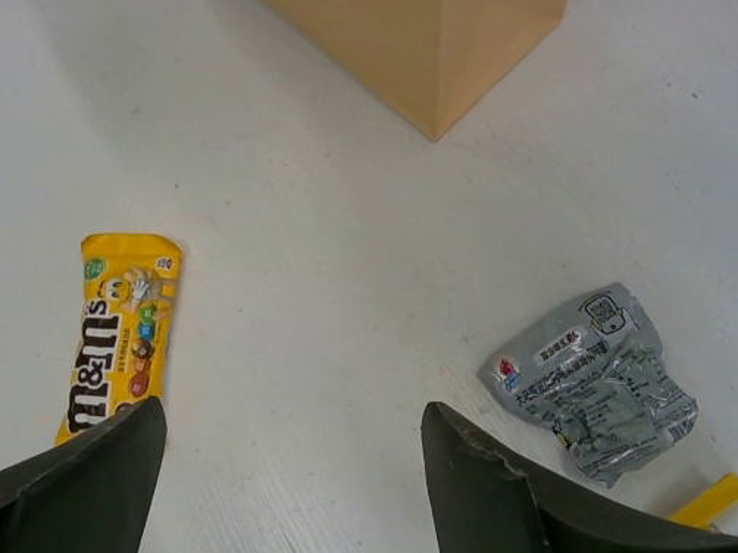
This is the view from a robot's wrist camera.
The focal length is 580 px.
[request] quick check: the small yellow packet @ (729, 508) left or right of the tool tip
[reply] right
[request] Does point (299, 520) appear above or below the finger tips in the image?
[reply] below
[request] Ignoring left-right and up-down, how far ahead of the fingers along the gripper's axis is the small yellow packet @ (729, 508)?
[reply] 2.8 centimeters
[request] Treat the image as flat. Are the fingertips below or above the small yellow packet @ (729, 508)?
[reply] above
